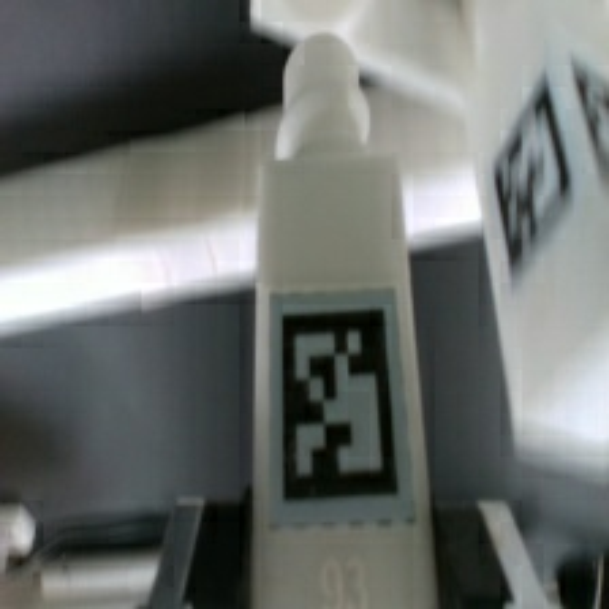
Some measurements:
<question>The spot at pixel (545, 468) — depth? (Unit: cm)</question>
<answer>approx. 33 centimetres</answer>
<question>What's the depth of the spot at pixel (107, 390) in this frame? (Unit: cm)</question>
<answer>approx. 27 centimetres</answer>
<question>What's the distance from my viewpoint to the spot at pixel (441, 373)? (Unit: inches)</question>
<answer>approx. 10 inches</answer>
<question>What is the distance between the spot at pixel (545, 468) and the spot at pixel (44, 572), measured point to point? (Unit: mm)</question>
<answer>approx. 445 millimetres</answer>
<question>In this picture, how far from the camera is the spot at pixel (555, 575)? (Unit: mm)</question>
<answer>approx. 456 millimetres</answer>
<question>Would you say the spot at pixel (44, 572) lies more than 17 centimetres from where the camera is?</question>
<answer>yes</answer>
